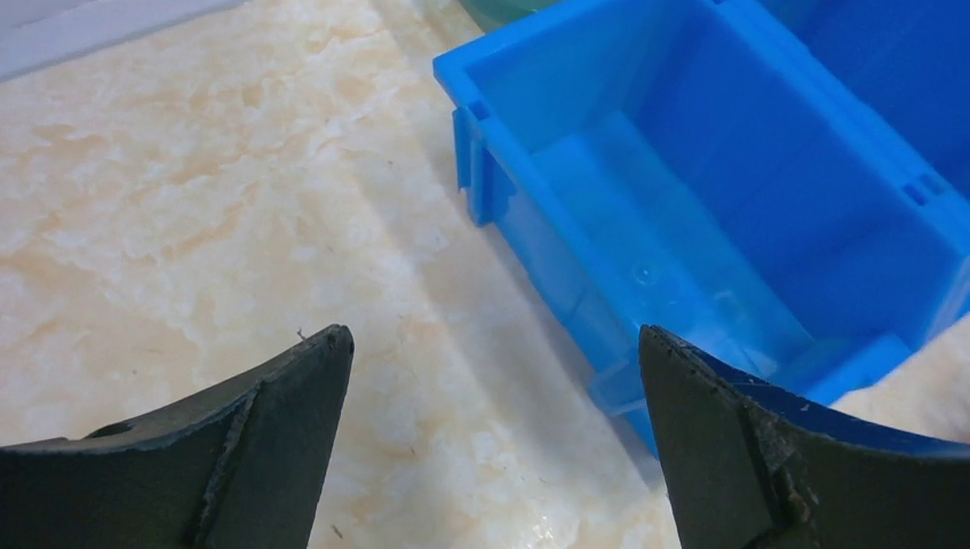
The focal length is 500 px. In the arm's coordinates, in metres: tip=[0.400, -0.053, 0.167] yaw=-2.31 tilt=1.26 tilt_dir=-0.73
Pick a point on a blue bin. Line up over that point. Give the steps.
Blue bin: pixel (715, 206)
Spot straight below the gripper: (497, 406)
Error right in the picture: about 0.144 m
Error up in the picture: about 0.126 m
Picture right, in the arm's axes = (cos(yaw), sin(yaw)) = (cos(-2.31), sin(-2.31)) = (-0.674, -0.739)
Picture up, in the arm's axes = (-sin(yaw), cos(yaw)) = (0.739, -0.674)
Move = error right * picture right + error up * picture up = 0.144 * (-0.674, -0.739) + 0.126 * (0.739, -0.674) = (-0.004, -0.191) m
Goal = tip + move = (0.400, -0.053) + (-0.004, -0.191) = (0.396, -0.244) m
Distance to move = sqrt((-0.004)^2 + (-0.191)^2) = 0.191 m
Lined up to begin with (within 0.02 m)? 0.191 >= 0.02, so no
